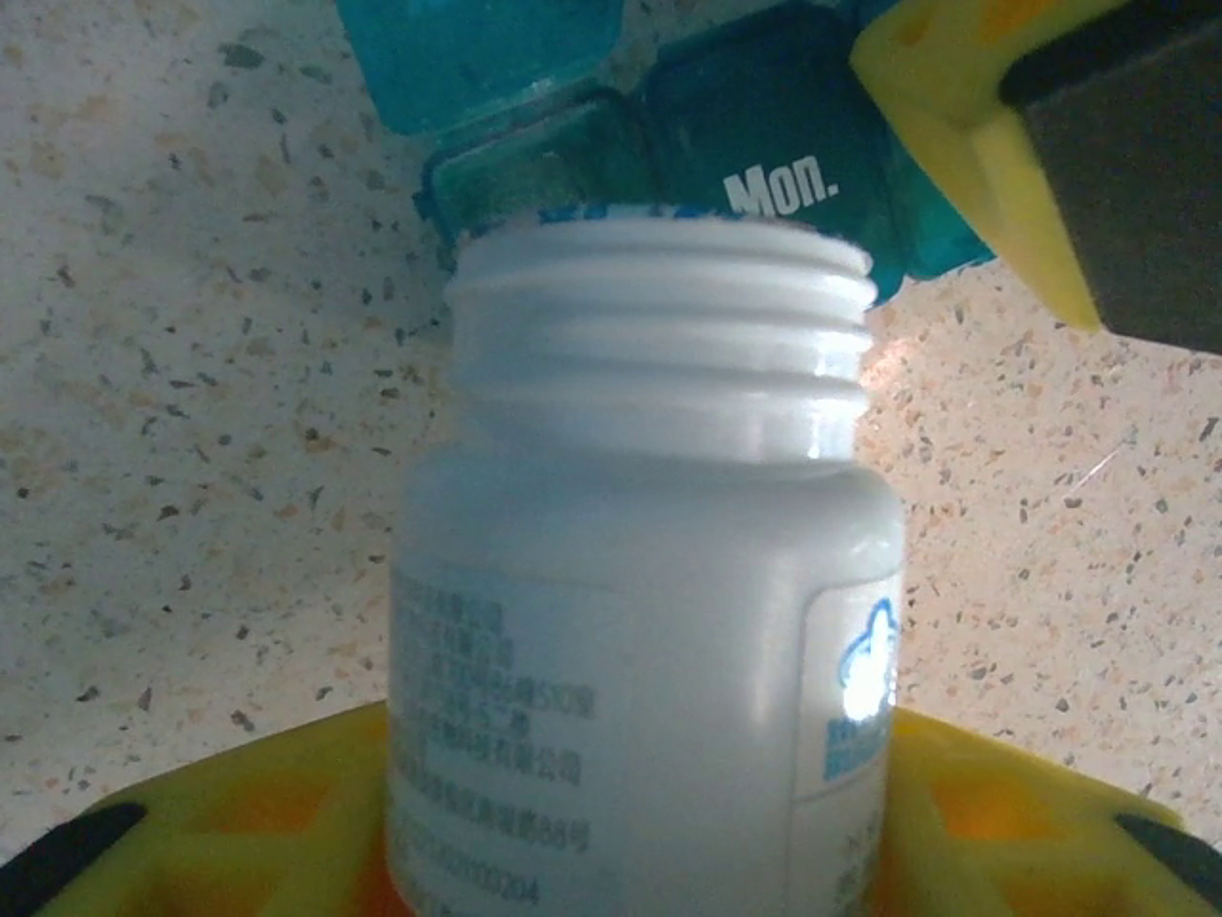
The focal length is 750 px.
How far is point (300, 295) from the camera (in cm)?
10.5
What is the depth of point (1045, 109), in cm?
5.7
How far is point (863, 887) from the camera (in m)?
0.06
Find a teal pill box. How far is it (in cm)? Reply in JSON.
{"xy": [764, 170], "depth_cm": 9.7}
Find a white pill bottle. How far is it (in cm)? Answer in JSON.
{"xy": [642, 631], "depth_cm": 5.4}
